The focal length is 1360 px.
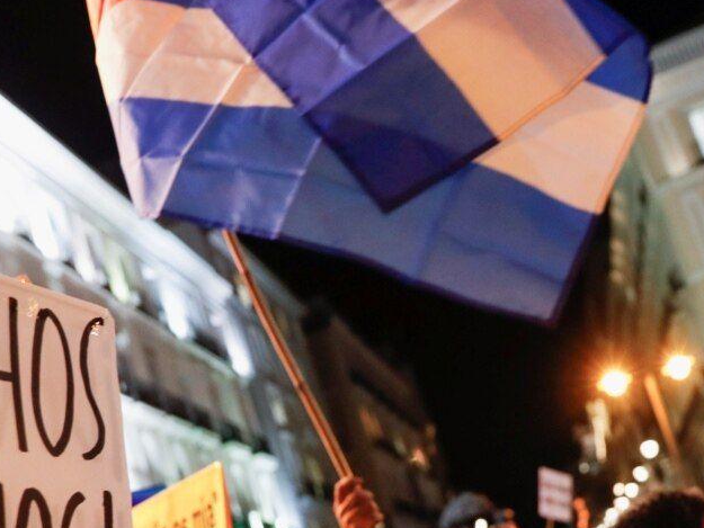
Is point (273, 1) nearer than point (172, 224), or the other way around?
point (273, 1)

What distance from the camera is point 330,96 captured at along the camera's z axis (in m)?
5.04

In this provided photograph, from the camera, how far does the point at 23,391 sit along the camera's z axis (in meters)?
2.76

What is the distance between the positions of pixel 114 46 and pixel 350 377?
57.5m

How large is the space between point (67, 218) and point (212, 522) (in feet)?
99.2

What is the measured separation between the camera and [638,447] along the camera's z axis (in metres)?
70.4

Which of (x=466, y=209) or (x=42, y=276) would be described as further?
(x=42, y=276)

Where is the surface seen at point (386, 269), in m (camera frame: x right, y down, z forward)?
(0.14, 0.02, 5.20)

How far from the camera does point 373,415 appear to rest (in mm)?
66669

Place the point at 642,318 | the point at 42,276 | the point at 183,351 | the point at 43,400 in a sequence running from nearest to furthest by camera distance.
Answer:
the point at 43,400, the point at 42,276, the point at 183,351, the point at 642,318

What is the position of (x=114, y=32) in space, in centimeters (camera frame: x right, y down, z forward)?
(-90, -89, 541)

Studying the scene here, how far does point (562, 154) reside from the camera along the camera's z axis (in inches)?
213

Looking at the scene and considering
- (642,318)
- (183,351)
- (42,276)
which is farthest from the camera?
(642,318)

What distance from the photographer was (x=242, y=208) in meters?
5.24

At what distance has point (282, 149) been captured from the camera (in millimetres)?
5258

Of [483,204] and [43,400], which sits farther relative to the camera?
[483,204]

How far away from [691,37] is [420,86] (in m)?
46.7

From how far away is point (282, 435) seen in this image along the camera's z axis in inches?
1993

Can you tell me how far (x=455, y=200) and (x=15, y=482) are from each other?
9.58 ft

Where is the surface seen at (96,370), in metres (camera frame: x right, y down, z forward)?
(-0.54, 0.23, 2.99)

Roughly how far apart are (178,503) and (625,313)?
224 ft

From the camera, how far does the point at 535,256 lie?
17.5 feet

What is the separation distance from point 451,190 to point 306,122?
0.64 meters
